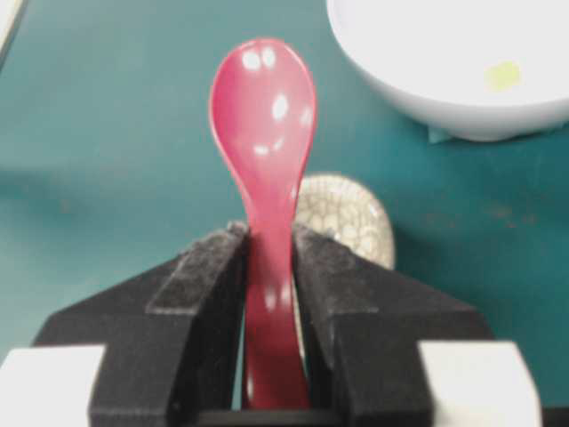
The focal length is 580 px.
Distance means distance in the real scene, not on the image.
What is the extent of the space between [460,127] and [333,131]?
0.087 meters

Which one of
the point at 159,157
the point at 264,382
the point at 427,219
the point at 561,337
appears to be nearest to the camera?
the point at 264,382

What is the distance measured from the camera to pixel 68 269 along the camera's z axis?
30.2 centimetres

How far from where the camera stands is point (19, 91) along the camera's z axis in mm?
398

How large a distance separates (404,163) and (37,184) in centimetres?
21.2

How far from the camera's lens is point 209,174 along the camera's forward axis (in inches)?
12.57

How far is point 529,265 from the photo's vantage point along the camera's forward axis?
25.4 centimetres

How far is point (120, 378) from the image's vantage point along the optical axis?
7.4 cm

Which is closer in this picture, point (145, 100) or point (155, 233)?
point (155, 233)

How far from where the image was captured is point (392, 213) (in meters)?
0.283

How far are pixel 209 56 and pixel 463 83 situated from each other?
0.539 feet

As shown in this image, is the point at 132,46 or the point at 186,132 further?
the point at 132,46

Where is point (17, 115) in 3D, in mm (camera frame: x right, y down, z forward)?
(-175, -71, 383)

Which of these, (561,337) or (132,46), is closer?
(561,337)

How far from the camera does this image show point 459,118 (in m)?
0.236

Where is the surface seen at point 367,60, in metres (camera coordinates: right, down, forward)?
(0.042, -0.079, 0.281)

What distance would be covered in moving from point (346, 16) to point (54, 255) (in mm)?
194

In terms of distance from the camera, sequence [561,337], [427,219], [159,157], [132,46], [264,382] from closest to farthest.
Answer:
[264,382] < [561,337] < [427,219] < [159,157] < [132,46]

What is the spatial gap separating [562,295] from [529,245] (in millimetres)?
27

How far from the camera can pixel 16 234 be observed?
0.323 meters

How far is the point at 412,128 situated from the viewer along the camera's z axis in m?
0.310

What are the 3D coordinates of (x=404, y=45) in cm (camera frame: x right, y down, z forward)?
(6.5, -9.3, 30.4)

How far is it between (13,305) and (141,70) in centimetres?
17.4
